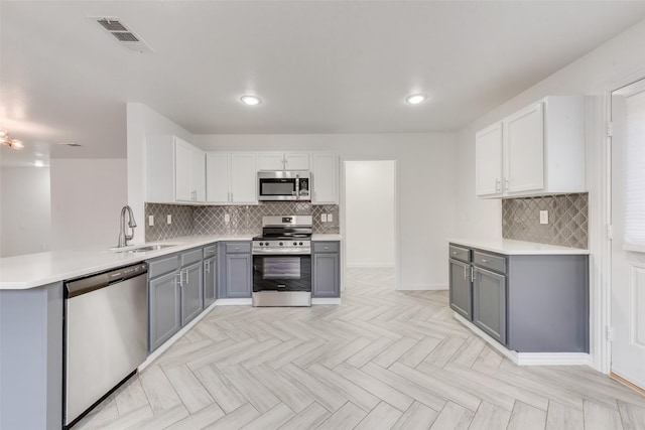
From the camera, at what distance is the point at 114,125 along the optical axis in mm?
3893

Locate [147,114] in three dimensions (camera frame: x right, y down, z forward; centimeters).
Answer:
(-202, -117, 313)

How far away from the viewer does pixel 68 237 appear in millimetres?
6000

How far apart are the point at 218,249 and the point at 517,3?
12.0 feet

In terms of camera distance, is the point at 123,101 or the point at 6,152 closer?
the point at 123,101

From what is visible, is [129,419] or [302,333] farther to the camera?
[302,333]

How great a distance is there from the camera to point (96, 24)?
5.75 feet

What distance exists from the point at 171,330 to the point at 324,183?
2576mm

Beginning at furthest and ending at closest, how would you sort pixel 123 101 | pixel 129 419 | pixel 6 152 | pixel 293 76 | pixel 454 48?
pixel 6 152 > pixel 123 101 > pixel 293 76 > pixel 454 48 > pixel 129 419

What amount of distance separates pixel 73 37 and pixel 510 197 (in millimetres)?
4040

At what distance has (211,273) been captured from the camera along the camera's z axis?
3.42 m

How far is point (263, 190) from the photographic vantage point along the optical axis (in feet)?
12.8

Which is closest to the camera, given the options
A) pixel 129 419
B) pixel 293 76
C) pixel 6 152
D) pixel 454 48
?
pixel 129 419

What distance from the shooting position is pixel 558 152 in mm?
2154

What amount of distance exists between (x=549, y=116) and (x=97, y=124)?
5.30 meters

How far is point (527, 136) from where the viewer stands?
231 cm

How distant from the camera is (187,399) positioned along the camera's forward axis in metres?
1.83

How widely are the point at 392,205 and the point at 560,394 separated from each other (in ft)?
15.1

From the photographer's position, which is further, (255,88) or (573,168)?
(255,88)

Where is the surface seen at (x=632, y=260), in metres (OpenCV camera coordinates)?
(2.17, 0.32, 1.89)

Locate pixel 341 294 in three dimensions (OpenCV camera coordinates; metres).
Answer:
(0.28, 1.21, 4.09)

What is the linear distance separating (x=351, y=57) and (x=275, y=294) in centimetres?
282

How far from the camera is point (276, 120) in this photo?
3.65 metres
